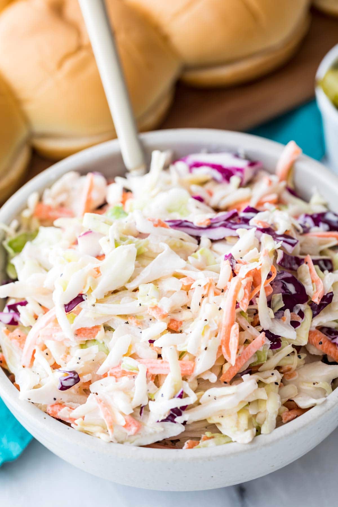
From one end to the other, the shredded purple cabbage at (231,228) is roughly 6.2 cm.
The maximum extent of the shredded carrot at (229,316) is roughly 3.6 cm.
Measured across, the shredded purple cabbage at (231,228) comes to 1.2 cm.
